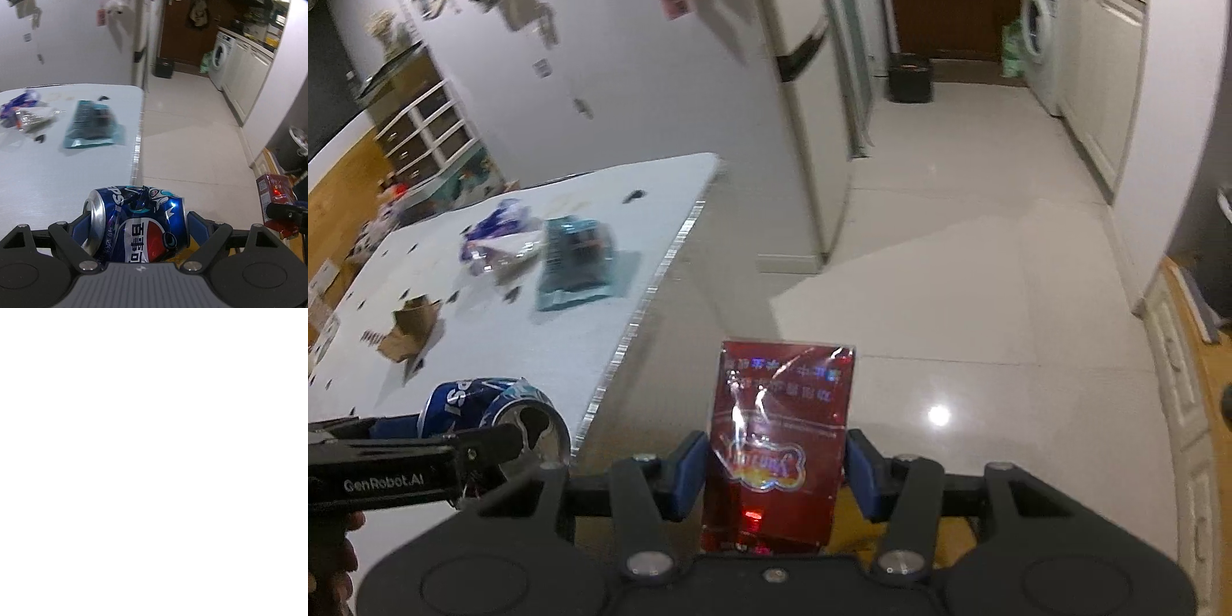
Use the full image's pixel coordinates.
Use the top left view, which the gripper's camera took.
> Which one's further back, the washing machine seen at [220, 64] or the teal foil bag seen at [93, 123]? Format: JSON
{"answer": "washing machine"}
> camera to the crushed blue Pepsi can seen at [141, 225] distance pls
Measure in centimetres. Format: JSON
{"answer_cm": 11.2}
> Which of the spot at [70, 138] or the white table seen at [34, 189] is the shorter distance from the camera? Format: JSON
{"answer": "white table seen at [34, 189]"}
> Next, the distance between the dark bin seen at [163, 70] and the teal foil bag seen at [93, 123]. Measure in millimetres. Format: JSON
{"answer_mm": 2194}
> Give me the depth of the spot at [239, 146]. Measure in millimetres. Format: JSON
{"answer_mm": 1526}
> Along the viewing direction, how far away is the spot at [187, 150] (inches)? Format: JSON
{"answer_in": 54.5}
